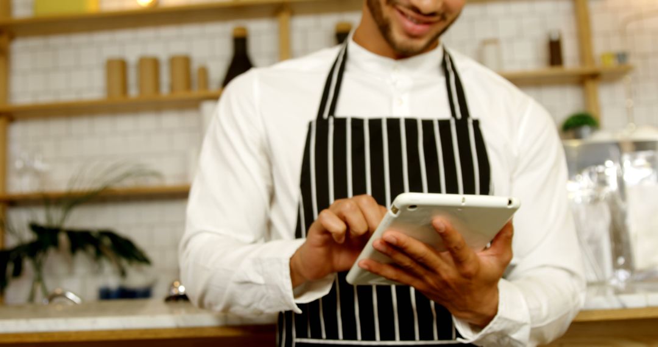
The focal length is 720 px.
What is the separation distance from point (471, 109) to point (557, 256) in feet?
1.12

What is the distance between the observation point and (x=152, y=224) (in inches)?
147

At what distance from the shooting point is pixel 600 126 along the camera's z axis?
3.54 meters

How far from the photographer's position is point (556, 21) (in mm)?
3721

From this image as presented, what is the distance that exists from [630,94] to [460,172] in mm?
2711

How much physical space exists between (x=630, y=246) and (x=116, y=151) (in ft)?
9.07

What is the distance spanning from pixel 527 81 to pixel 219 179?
8.57 ft

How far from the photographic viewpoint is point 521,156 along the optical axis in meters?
1.38

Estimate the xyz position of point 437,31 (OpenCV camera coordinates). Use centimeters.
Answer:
(21, -27, 139)

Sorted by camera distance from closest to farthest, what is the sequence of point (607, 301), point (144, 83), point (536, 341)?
point (536, 341) < point (607, 301) < point (144, 83)

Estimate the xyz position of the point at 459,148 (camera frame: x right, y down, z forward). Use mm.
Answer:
(242, -46, 1346)

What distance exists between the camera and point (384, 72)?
149 centimetres

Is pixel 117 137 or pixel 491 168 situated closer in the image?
pixel 491 168

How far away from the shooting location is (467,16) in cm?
373

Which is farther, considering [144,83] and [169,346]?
[144,83]

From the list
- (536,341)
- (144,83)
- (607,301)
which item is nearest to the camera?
(536,341)

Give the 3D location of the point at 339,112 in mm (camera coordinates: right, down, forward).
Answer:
(21, -120, 1431)

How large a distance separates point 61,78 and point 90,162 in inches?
19.8

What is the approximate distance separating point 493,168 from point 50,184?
3.02 meters

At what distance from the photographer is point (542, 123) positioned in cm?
142

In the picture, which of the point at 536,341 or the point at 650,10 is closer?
the point at 536,341

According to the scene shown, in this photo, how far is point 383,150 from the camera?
1337mm

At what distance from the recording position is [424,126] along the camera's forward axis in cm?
137
